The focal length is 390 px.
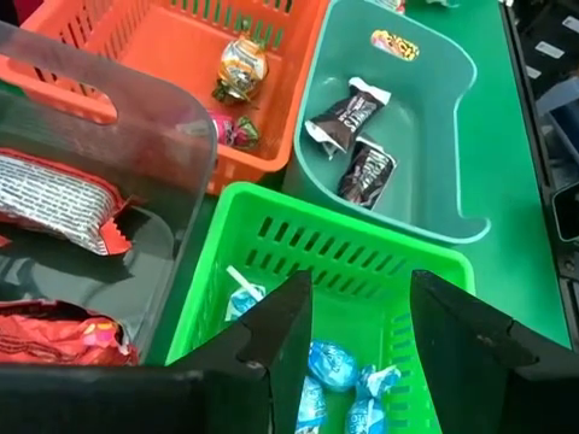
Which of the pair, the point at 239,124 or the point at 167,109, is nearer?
the point at 167,109

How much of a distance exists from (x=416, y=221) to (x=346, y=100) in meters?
0.091

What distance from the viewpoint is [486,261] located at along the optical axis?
0.832 ft

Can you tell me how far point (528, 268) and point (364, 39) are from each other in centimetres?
19.4

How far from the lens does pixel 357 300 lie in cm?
20.3

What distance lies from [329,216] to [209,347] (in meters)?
0.100

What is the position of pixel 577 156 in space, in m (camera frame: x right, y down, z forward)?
(0.727, -0.154, 0.938)

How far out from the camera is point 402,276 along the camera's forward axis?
0.596ft

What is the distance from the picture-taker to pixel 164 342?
6.74 inches

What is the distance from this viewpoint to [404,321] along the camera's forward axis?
0.191 meters

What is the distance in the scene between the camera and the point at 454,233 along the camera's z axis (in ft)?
0.653

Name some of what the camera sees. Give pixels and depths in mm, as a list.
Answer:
- green basket (321,241): 168 mm
- orange basket (183,54): 251 mm
- teal bin (452,133): 241 mm

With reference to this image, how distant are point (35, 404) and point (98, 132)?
0.459 feet

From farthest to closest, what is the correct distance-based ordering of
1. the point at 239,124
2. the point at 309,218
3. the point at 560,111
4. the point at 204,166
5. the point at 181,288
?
the point at 560,111 → the point at 239,124 → the point at 181,288 → the point at 309,218 → the point at 204,166

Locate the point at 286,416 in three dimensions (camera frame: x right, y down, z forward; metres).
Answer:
(-0.001, 0.037, 0.072)

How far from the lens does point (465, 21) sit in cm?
39.6

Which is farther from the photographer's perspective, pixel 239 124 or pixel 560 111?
pixel 560 111

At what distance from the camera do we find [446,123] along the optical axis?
0.824ft
